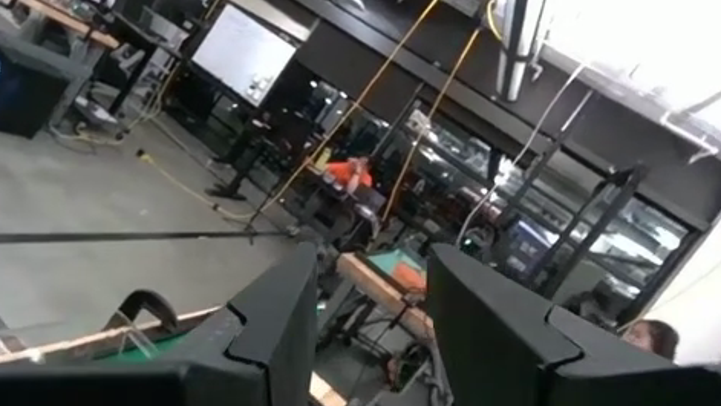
By my estimate, pixel <45, 210> is 2.50 metres from the camera.
In this image, the depth of pixel <126, 203> is roughly 3.21 metres.
The distance separating pixel <432, 25> and pixel <28, 199> is roughly 3.95 metres.
Measured in 3D, the distance from pixel <153, 166> to pixel <45, 210> is 1.69 metres.
Pixel <153, 166> has a depth from the camera of 4.15 metres.
